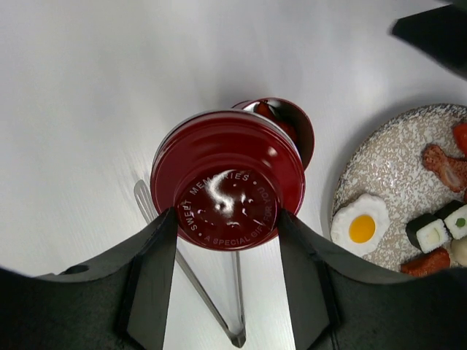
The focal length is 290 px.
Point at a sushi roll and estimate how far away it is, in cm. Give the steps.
Pixel: (427, 233)
Edges: (410, 241), (443, 224)
Span in pixels = √((443 - 410)² + (241 - 224)²) = 37 px
Actual span ≈ 4.7 cm
Depth = focal length × actual span / span in pixels = 290 × 4.7 / 37 = 36.8 cm
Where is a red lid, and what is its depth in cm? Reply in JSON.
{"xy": [228, 168], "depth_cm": 13.0}
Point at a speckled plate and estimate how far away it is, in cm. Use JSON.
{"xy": [384, 168], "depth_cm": 37.1}
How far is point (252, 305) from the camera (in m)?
0.41
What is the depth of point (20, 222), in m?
0.34
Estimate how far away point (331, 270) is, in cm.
7.1
